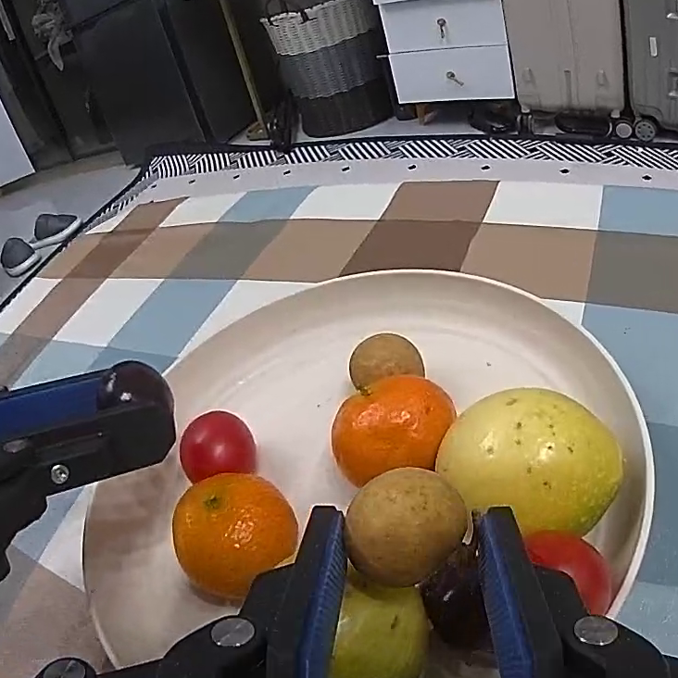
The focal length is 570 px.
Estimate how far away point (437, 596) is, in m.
0.157
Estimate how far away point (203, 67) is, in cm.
176.6
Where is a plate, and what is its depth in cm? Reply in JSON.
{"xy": [625, 396], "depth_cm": 19.4}
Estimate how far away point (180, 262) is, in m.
0.390
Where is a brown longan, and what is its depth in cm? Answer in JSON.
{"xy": [405, 526], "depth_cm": 12.4}
